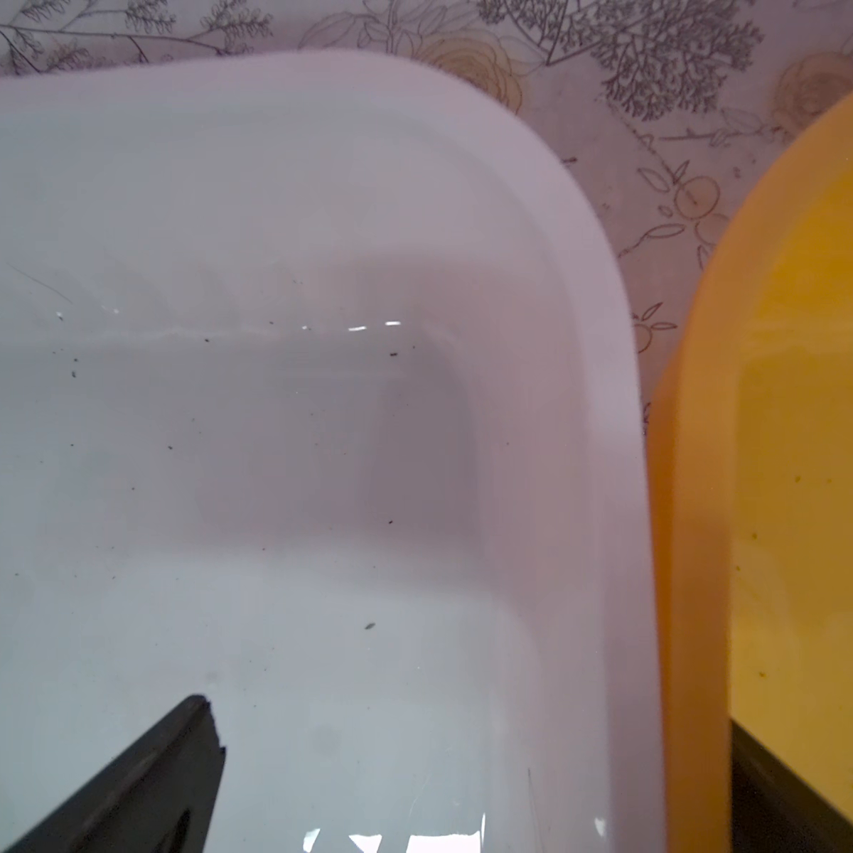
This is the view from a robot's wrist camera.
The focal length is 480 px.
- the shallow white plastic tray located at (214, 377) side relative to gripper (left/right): left
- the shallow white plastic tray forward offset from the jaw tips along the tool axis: 7.6 cm
